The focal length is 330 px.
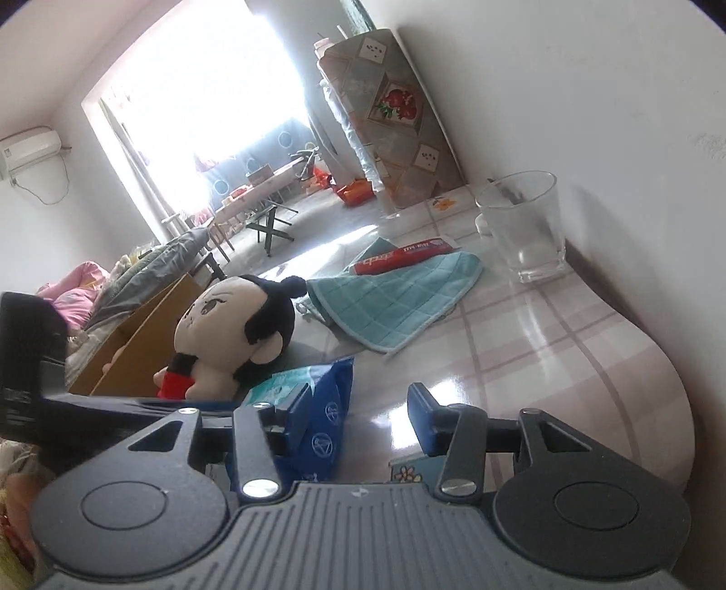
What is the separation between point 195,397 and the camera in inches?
10.31

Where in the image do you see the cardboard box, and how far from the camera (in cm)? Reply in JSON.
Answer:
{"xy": [136, 345], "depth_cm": 37.5}

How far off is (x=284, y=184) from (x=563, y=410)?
8.867 ft

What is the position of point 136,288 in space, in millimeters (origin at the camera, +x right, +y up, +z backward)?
(-813, 73, -1030)

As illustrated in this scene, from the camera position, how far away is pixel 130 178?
103.35 inches

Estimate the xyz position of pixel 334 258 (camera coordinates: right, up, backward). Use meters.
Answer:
(-0.044, 0.078, -0.527)

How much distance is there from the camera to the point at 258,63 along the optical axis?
2.754m

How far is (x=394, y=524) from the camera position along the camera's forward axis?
0.046 metres

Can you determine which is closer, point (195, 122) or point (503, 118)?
point (503, 118)

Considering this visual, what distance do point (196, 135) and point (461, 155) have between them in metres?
3.553

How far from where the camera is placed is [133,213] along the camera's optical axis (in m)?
2.677

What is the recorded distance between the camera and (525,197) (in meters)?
0.266

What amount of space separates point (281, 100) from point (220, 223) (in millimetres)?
1621

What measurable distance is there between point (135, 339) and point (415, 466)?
1.285ft

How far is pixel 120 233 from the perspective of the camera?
273.7 cm

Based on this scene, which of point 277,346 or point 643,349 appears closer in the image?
point 643,349

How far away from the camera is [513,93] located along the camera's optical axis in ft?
0.818
